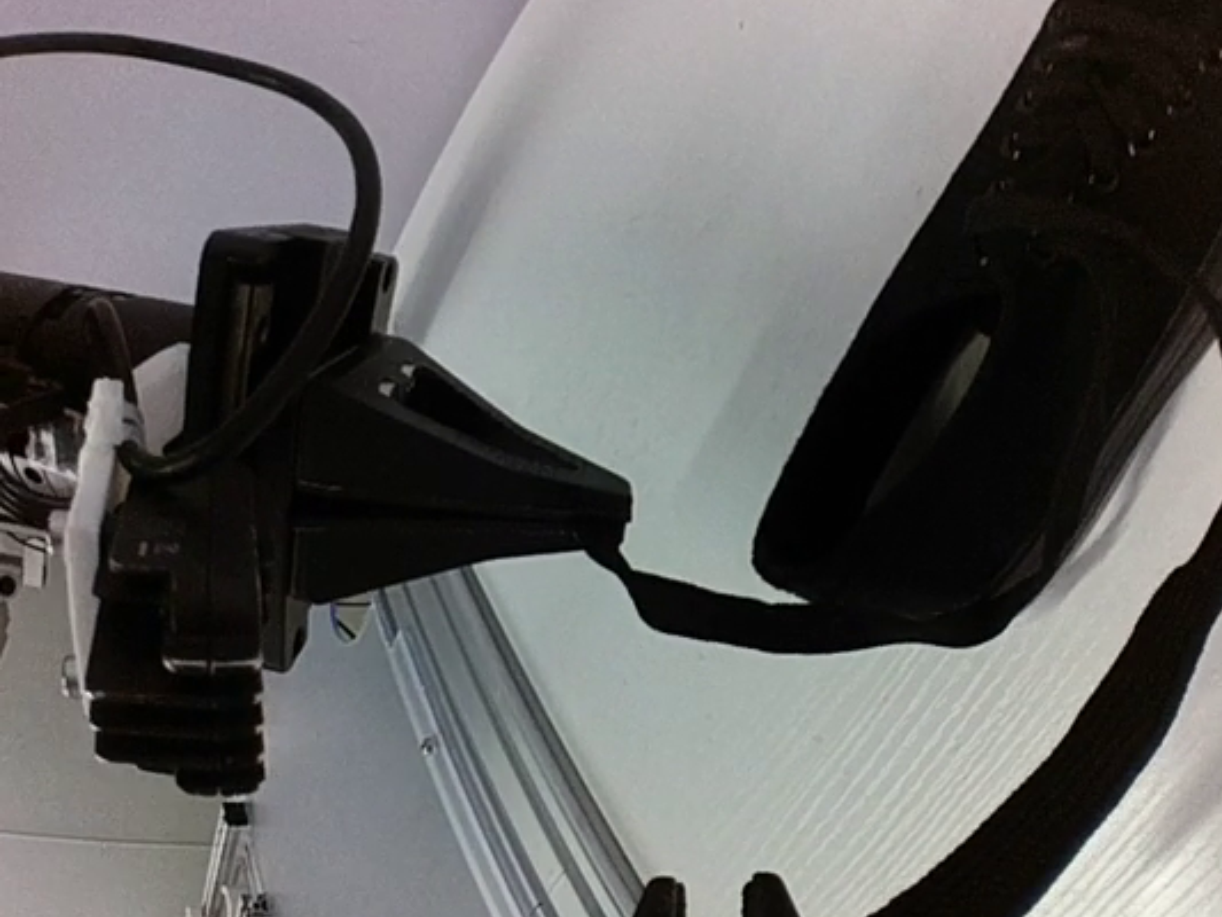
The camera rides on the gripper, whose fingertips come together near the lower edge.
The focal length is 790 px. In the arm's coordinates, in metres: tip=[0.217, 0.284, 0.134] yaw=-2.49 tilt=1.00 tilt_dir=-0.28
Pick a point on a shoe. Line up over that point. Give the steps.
Shoe: pixel (996, 393)
Where the gripper would land: (1075, 791)
Offset right in the picture ≈ 0.006 m, after correcting for the viewing angle (in raw pixels, the point is left of the landing spot)
Offset up in the picture ≈ 0.097 m
Picture right, in the arm's axes = (cos(yaw), sin(yaw)) = (cos(-2.49), sin(-2.49)) = (-0.795, -0.606)
Picture up, in the arm's axes = (-sin(yaw), cos(yaw)) = (0.606, -0.795)
Move = offset right × picture right + offset up × picture up = 0.006 × (-0.795, -0.606) + 0.097 × (0.606, -0.795) = (0.054, -0.081) m
New position = tip + move = (0.217, 0.284) + (0.054, -0.081) = (0.271, 0.203) m
Distance to move = √(0.054² + (-0.081)²) = 0.097 m
Lined up before the move (within 0.02 m)? 0.097 ≥ 0.02, so no
